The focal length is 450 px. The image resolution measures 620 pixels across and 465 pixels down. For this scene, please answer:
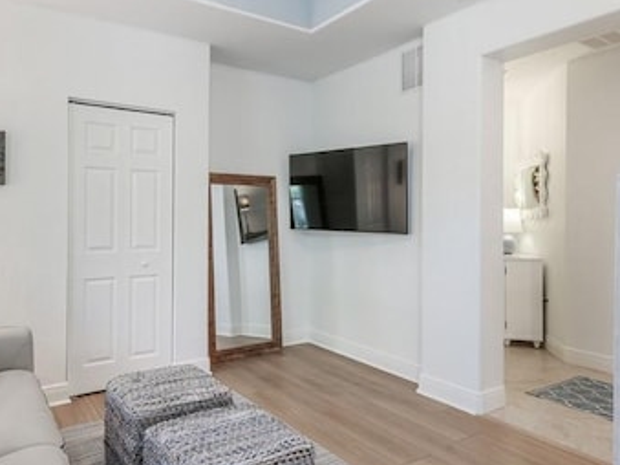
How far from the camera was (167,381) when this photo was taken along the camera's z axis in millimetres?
2112

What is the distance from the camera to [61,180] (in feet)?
9.75

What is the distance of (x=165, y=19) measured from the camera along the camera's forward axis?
122 inches

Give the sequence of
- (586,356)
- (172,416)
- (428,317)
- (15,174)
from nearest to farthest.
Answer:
(172,416)
(15,174)
(428,317)
(586,356)

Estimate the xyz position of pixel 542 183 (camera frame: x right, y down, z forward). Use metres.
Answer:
(2.30, -0.49, 4.77)

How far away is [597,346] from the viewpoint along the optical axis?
413 centimetres

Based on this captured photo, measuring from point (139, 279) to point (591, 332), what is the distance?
3.87 meters

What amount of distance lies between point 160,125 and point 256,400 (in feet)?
7.25

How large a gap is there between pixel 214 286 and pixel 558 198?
342 centimetres

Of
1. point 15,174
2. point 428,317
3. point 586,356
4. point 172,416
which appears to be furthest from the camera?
point 586,356

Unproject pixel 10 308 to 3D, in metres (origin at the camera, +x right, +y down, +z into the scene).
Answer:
(-1.98, 0.50, 2.80)

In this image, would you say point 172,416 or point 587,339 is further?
point 587,339

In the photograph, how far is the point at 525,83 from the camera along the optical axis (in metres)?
4.93

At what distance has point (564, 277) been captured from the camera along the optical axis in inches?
175

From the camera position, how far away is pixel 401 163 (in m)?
3.73

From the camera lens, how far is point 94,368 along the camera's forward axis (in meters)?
3.20

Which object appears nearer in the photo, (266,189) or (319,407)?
(319,407)

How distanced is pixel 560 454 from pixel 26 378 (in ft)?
9.37

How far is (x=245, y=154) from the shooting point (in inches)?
171

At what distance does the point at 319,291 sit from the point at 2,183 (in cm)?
300

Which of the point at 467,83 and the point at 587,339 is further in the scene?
the point at 587,339

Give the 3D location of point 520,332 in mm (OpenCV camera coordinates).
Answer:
(2041, 984, 4672)

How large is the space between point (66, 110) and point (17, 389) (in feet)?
6.24
